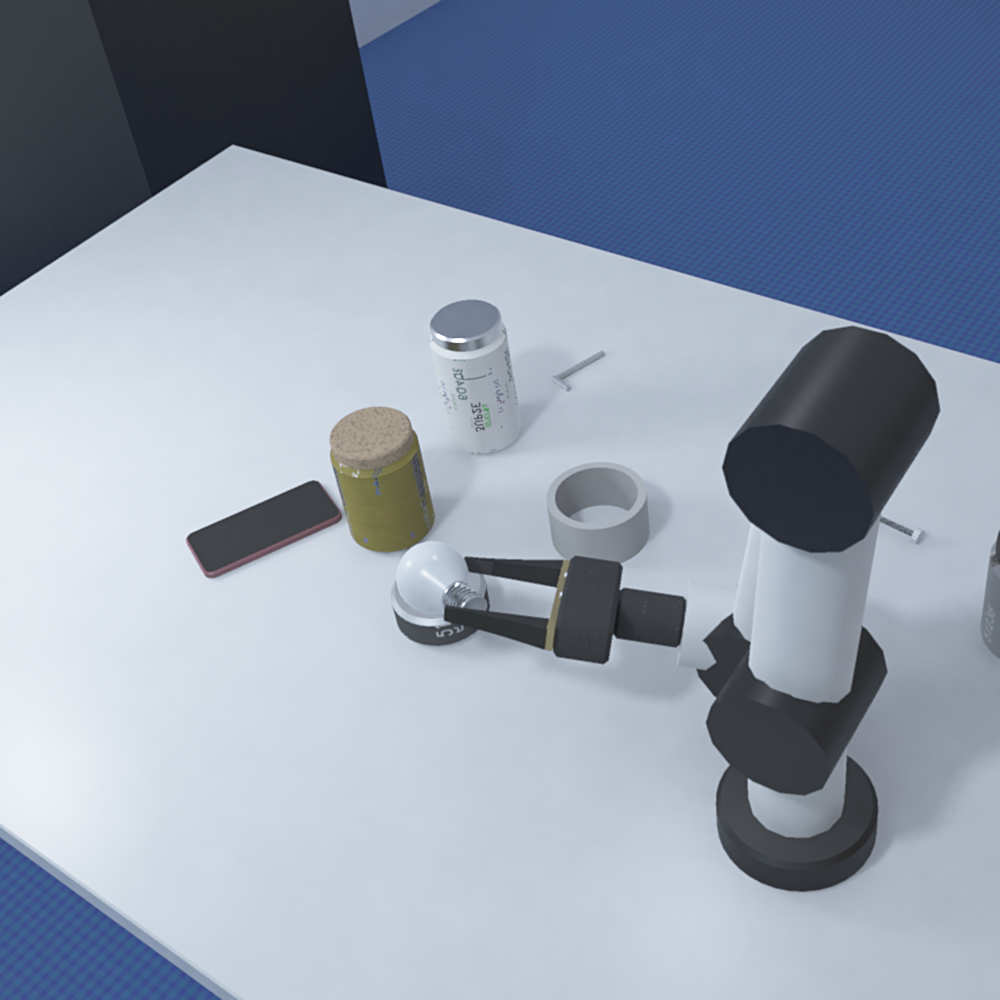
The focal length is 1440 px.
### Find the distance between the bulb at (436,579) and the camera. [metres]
1.12 meters

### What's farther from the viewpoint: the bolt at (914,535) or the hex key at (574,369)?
the hex key

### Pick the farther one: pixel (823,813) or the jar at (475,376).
the jar at (475,376)

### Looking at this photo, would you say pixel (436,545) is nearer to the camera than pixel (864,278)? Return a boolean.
true

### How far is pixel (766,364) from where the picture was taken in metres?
1.50 meters

